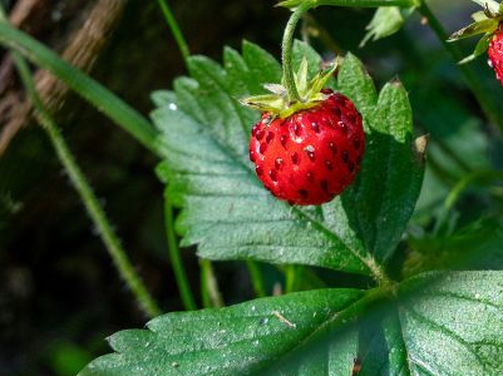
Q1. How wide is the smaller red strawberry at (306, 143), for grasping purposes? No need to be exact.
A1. 12 millimeters

